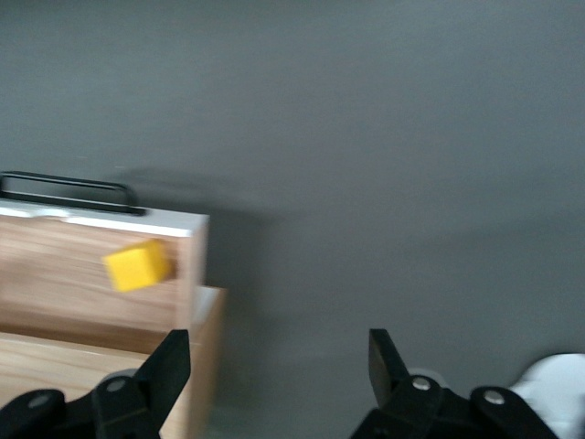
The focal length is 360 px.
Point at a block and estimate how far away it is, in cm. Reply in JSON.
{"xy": [139, 265], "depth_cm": 45.1}
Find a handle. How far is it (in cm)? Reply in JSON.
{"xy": [86, 205], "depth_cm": 43.3}
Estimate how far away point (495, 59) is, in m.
0.525
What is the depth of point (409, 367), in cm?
67.4
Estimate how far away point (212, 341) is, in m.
0.598
